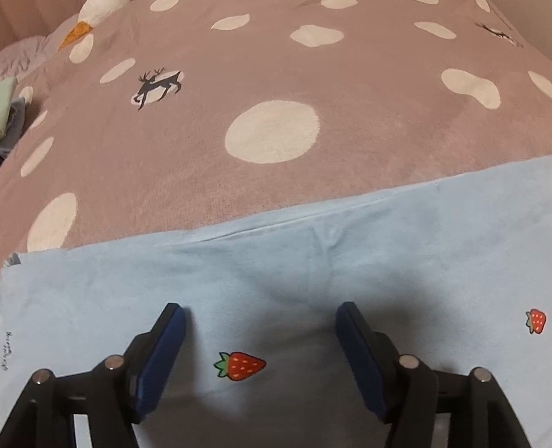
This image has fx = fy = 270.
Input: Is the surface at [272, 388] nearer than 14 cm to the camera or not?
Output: yep
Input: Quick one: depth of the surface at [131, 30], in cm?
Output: 35.9 cm
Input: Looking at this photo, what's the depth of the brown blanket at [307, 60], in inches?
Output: 9.1 in
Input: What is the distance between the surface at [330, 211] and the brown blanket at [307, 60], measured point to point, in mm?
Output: 182 mm
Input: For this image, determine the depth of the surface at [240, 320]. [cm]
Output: 11.2 cm
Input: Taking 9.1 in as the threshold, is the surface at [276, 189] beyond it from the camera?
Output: nope
